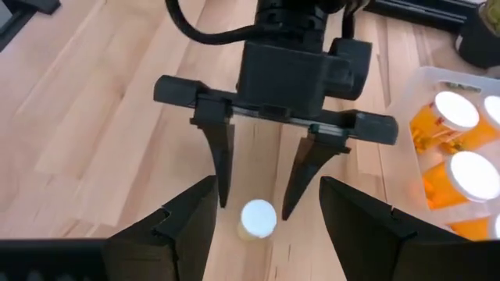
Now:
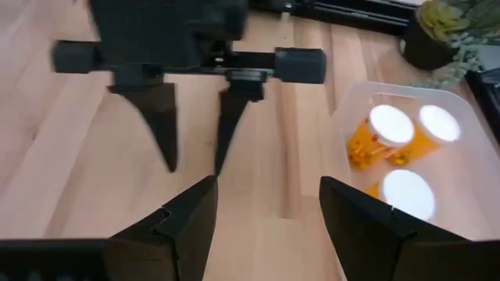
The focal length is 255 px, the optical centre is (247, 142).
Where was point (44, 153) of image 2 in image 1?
[130, 111]
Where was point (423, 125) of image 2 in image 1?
[487, 113]
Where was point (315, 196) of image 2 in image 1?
[371, 174]
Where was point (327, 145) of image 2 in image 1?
hidden
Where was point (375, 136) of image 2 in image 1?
[440, 119]
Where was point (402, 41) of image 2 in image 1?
[459, 37]
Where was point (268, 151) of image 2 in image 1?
hidden
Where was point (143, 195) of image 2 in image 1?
hidden
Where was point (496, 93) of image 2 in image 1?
out of view
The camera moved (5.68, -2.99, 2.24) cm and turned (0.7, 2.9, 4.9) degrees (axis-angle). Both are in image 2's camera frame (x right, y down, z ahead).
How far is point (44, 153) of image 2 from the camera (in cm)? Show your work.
In image 1: (130, 111)
Lens distortion: small
With the camera's turn undone = (130, 111) rotated by (-0.7, -2.9, -4.9) degrees = (112, 124)
Disparity in x = 112 - 44 = 68 px
Pixels from centre = 112 - 247 = -135 px
Depth = (focal length * move right - pixels from centre * move ahead) / disparity = (255 * 5.68 - (-135) * 2.24) / 68 = (1448.4 - (-302.4)) / 68 = 1750.8 / 68 = 25.7 cm
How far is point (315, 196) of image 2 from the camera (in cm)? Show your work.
In image 1: (371, 174)
Lens distortion: small
With the camera's turn undone = (371, 174) rotated by (-0.7, -2.9, -4.9) degrees = (358, 166)
Disparity in x = 358 - 315 = 43 px
Pixels from centre = 358 - 247 = 111 px
Depth = (focal length * move right - pixels from centre * move ahead) / disparity = (255 * 5.68 - 111 * 2.24) / 43 = (1448.4 - 248.64) / 43 = 1199.76 / 43 = 27.9 cm
